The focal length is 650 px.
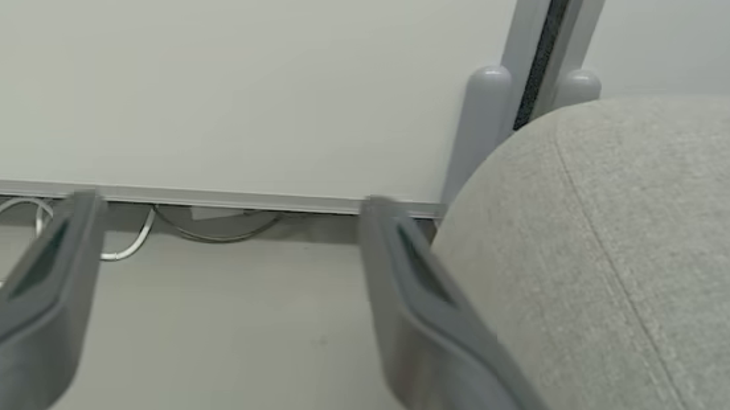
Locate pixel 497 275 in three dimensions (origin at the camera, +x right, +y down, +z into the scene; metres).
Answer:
(0.058, 0.032, 0.311)

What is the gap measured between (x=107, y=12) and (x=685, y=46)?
1.713 ft

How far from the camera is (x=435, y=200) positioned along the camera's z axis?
71.8cm

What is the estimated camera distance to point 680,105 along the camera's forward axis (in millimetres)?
357

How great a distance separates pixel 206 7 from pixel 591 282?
16.81 inches

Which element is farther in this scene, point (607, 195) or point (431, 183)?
point (431, 183)

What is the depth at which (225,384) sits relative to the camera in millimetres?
587

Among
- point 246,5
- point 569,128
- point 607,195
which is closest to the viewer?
point 607,195

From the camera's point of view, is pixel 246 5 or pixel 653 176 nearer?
pixel 653 176

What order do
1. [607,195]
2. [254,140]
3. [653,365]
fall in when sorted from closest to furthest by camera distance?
[653,365], [607,195], [254,140]

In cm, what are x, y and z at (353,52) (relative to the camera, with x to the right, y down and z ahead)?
(-1.2, -14.1, 60.4)

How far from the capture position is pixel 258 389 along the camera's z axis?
0.590 meters

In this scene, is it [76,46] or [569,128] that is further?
[76,46]

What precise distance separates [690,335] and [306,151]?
0.475 m

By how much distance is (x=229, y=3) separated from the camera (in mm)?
562

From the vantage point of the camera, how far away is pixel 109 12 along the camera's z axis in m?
0.552

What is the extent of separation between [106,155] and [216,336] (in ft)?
0.722

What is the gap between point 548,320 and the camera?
26.7 cm

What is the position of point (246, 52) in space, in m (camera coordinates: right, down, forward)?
(-0.111, -0.143, 0.591)

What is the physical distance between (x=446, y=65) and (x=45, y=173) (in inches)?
16.85

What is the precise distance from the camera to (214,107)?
62.2cm

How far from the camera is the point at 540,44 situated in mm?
630

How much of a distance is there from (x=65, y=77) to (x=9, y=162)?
0.129 metres
